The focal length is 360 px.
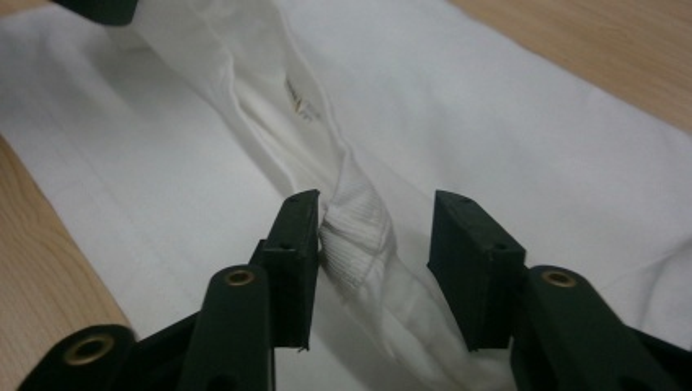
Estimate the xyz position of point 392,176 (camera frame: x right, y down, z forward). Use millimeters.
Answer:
(20, -8, 154)

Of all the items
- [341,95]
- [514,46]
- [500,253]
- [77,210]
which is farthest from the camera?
[514,46]

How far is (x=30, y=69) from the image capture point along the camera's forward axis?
0.170 m

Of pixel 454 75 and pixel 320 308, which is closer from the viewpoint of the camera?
pixel 320 308

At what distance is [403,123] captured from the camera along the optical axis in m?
0.169

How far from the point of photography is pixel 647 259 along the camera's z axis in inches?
5.66

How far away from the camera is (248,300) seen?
0.061m

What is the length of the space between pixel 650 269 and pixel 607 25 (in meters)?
0.161

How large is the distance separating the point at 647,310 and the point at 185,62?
0.711ft

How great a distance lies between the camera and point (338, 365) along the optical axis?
0.117 m

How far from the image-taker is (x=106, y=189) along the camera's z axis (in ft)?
0.467

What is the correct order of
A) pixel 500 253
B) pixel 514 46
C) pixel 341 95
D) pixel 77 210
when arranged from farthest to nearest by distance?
pixel 514 46, pixel 341 95, pixel 77 210, pixel 500 253

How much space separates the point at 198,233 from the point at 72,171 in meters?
0.062

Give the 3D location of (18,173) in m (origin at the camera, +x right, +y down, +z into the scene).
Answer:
(-0.133, -0.009, 0.143)

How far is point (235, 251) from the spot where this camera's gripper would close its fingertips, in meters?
0.056

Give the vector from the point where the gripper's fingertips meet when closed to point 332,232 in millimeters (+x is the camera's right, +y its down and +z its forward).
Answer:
(-12, 3, -17)

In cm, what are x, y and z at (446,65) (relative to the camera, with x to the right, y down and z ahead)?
(5.4, -6.9, 19.0)

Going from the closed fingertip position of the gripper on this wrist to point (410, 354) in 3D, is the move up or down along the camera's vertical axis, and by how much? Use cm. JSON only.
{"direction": "down", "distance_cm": 3.3}

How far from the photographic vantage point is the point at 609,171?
0.537 feet

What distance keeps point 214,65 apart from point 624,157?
0.643ft

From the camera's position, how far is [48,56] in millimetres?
174

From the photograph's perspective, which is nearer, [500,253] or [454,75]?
[500,253]

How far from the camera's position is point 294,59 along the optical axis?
0.158 meters

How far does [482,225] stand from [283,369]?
0.264 ft

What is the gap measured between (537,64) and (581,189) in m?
0.080

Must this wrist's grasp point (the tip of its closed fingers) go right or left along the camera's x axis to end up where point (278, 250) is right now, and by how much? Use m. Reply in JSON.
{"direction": "left", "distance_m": 0.022}
